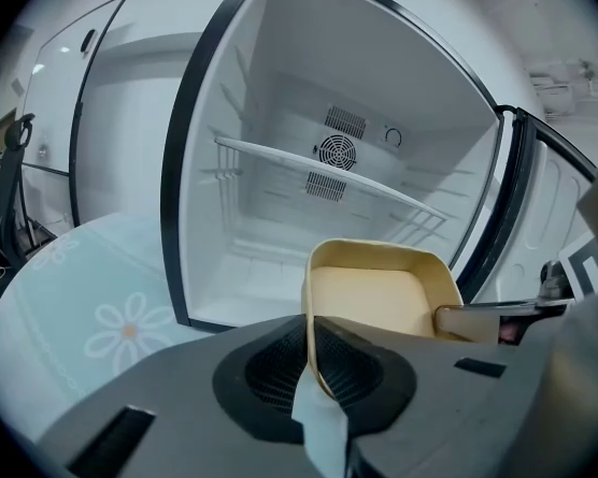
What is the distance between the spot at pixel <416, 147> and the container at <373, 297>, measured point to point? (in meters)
about 0.360 m
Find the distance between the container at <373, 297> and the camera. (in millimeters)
about 152 mm
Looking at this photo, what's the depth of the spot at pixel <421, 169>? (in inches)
about 10.9 in
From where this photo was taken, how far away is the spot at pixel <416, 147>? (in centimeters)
about 28.6 cm
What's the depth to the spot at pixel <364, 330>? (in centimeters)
about 8.1 cm
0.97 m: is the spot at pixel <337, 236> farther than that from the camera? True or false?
false
